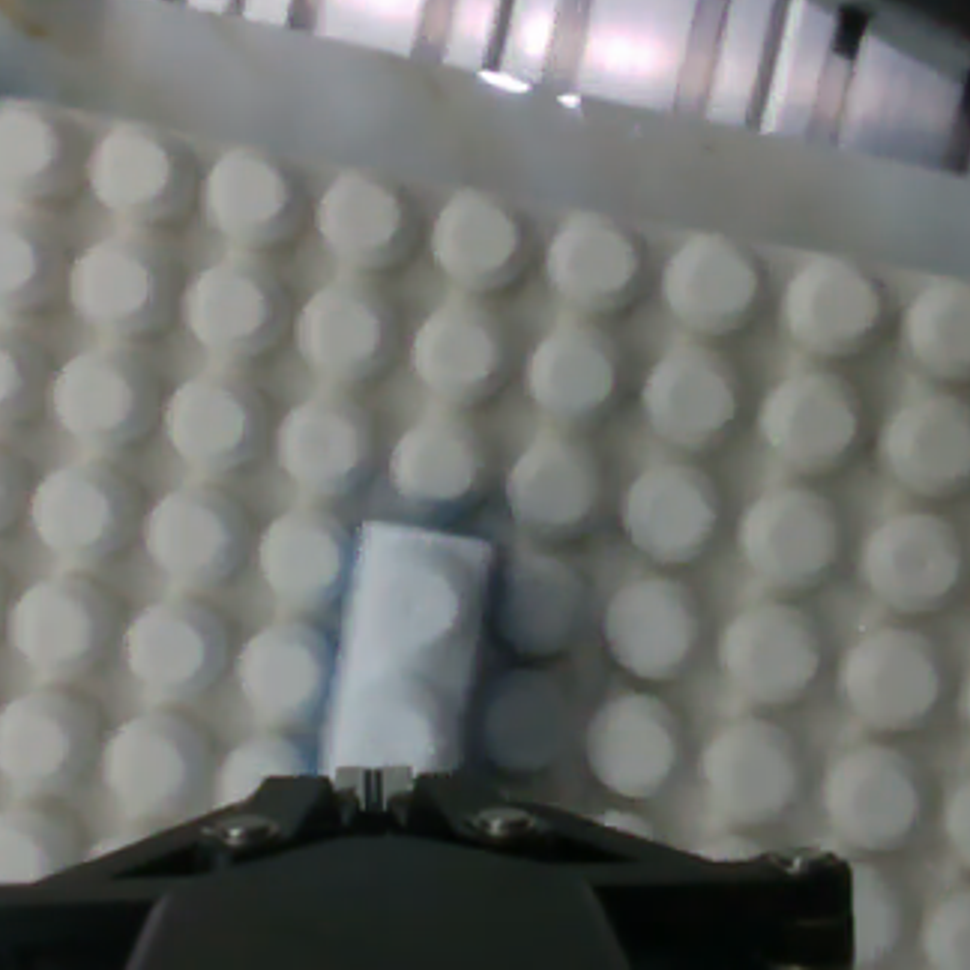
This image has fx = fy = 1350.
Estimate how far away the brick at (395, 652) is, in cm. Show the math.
Real span: about 3.6 cm
Endpoints: (340, 644), (479, 665)
Apparent span = sqrt((479 - 340)^2 + (665 - 644)^2) = 141 px
Depth = focal length * real span / apparent span = 1350 * 3.6 / 141 = 34.5 cm
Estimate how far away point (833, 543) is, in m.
0.360
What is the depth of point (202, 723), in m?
0.371
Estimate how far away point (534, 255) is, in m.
0.369
